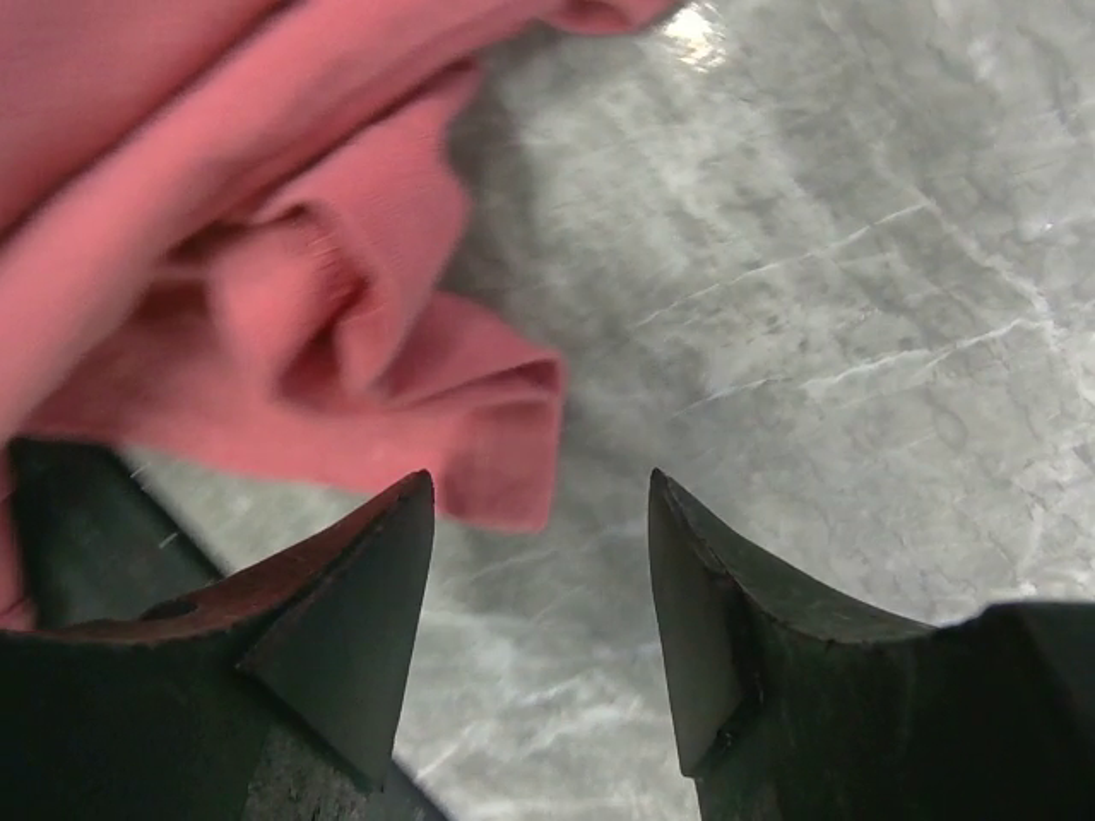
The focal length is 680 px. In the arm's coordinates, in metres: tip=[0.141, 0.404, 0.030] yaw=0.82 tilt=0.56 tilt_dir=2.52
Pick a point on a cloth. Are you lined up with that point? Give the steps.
Cloth: pixel (233, 204)
Where the gripper would land: (541, 475)
Offset right in the picture ≈ -0.047 m
Offset up in the picture ≈ 0.062 m
Picture right, in the arm's axes = (cos(yaw), sin(yaw)) = (cos(0.82), sin(0.82)) = (0.682, 0.731)
Picture up, in the arm's axes = (-sin(yaw), cos(yaw)) = (-0.731, 0.682)
Move = offset right × picture right + offset up × picture up = -0.047 × (0.682, 0.731) + 0.062 × (-0.731, 0.682) = (-0.077, 0.008) m
Goal = tip + move = (0.141, 0.404) + (-0.077, 0.008) = (0.064, 0.412) m
Distance to move = √((-0.077)² + 0.008²) = 0.077 m
Lined up (within 0.02 m)? 0.077 ≥ 0.02, so no
